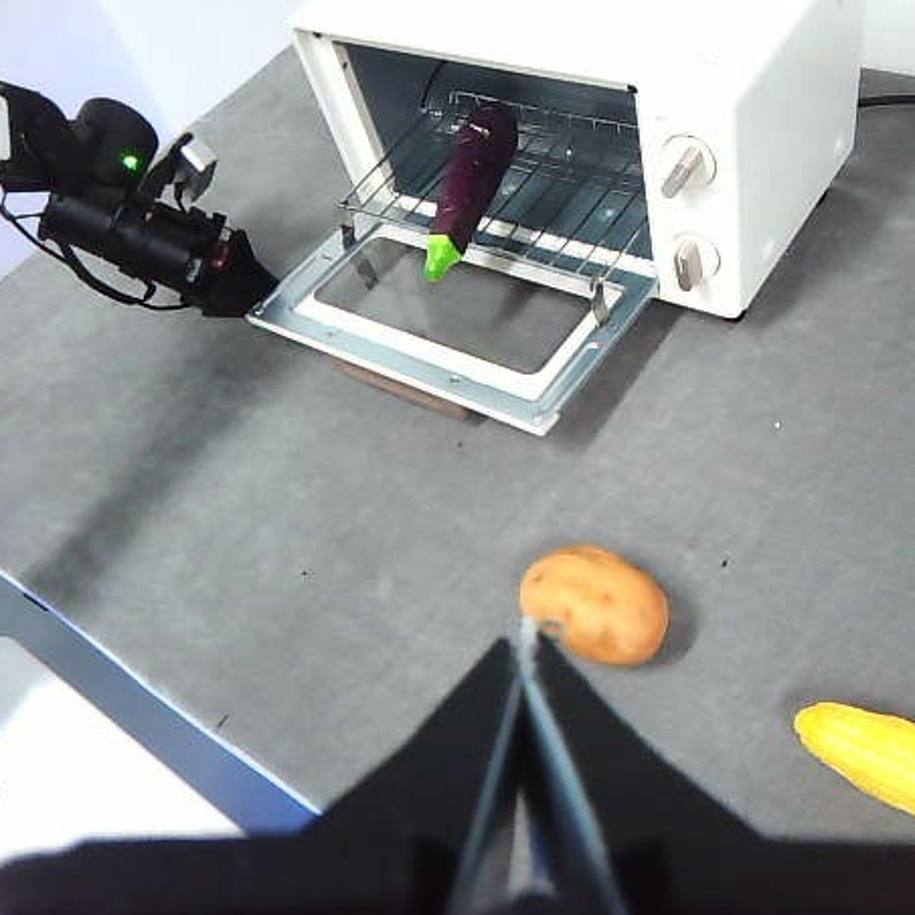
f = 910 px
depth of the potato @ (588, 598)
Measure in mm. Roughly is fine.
512 millimeters
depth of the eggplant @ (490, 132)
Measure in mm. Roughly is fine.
691 millimeters
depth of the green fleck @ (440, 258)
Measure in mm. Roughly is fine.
654 millimeters
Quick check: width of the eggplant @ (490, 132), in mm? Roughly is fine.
38 millimeters
